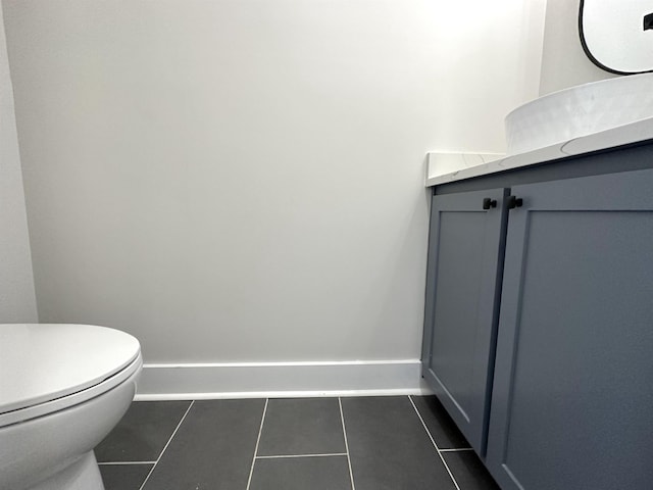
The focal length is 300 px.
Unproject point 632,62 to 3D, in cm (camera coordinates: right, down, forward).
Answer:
(100, -60, 98)

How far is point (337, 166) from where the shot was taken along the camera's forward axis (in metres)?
1.17

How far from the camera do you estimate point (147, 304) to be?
118cm

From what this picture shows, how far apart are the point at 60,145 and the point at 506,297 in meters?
1.54

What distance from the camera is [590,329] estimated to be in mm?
501

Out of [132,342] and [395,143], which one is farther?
[395,143]

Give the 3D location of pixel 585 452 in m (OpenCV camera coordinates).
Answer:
(0.44, 0.35, 0.50)

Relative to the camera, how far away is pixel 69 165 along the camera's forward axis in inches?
43.6

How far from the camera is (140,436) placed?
102cm

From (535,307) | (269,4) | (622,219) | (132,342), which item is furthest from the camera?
(269,4)

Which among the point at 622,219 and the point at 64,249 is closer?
the point at 622,219

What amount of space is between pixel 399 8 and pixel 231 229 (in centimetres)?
104

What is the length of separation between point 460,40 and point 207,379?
1.66 meters

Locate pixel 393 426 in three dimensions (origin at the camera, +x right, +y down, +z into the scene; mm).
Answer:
(240, 651, 1072)

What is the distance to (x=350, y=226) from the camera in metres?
1.20

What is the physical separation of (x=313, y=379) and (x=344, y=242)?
0.58 meters

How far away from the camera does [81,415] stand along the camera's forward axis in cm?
57

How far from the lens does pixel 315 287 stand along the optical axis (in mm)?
1216

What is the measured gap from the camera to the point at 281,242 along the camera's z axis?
1185 mm

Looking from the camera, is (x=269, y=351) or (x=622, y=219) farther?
(x=269, y=351)

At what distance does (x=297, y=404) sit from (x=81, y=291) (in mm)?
956

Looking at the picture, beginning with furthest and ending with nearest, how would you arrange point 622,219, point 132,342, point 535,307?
point 132,342 → point 535,307 → point 622,219

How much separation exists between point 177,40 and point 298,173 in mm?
628
